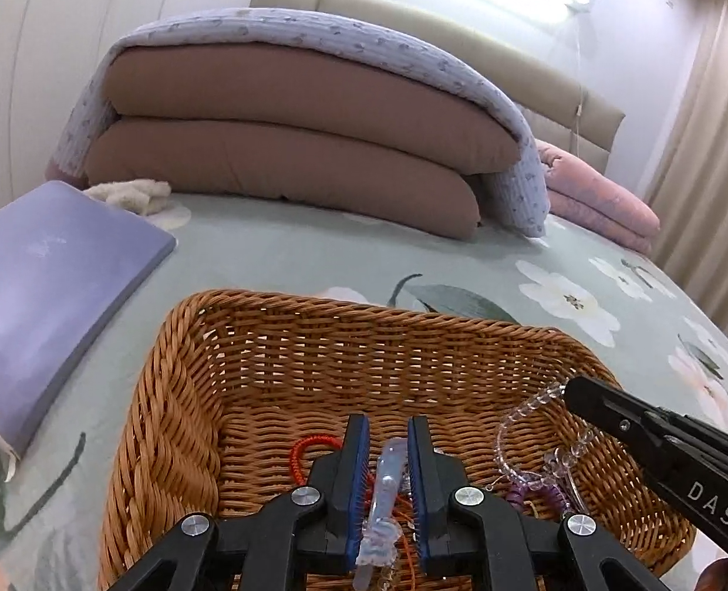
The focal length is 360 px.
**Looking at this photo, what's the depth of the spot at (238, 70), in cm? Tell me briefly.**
I'd estimate 38.3cm.

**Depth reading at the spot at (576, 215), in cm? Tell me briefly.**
The depth is 108.8cm.

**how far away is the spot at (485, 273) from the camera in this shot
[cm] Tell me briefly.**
About 46.9cm from the camera.

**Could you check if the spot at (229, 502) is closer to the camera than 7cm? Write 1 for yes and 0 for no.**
0

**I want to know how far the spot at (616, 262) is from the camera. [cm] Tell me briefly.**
Estimated at 85.6cm.

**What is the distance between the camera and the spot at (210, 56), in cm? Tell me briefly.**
Around 36.6cm.

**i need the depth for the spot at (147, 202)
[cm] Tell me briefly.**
The camera is 34.3cm from the spot at (147, 202).

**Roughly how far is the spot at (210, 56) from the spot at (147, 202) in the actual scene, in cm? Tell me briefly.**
About 21.2cm.

